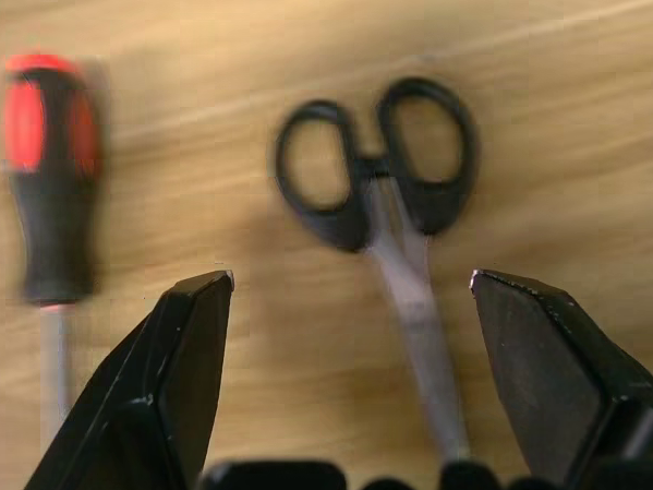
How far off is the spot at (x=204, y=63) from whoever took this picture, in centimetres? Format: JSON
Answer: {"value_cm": 15.7}
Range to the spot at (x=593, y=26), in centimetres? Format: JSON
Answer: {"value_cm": 14.2}
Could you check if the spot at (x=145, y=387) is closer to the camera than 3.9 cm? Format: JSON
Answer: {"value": false}
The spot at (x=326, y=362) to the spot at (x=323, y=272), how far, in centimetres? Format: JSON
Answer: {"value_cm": 2.7}
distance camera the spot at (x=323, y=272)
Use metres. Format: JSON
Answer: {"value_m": 0.135}
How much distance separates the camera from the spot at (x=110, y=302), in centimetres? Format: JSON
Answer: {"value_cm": 13.9}
